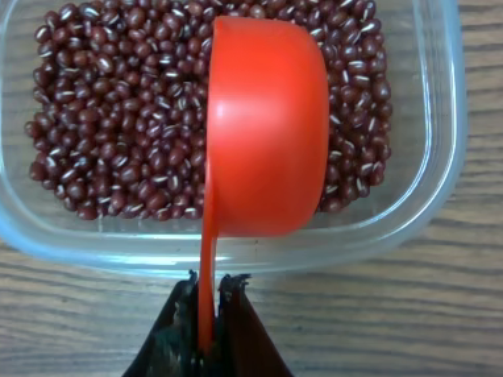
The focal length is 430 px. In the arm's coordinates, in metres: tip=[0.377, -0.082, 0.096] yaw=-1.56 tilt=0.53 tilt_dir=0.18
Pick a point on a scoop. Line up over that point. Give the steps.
Scoop: pixel (267, 88)
Where the gripper would land: (242, 244)
Gap right in the image ~ 0.011 m
Gap up in the image ~ 0.047 m
Image right, in the arm's axes = (cos(yaw), sin(yaw)) = (cos(-1.56), sin(-1.56)) = (0.011, -1.000)
Image up, in the arm's axes = (-sin(yaw), cos(yaw)) = (1.000, 0.011)
Move = gap right * image right + gap up * image up = 0.011 * (0.011, -1.000) + 0.047 * (1.000, 0.011) = (0.047, -0.010) m
Target = tip + move = (0.377, -0.082) + (0.047, -0.010) = (0.424, -0.092) m
Distance to move = sqrt(0.047**2 + (-0.010)**2) = 0.048 m
Lined up before moving (within 0.02 m)? 0.048 >= 0.02, so no
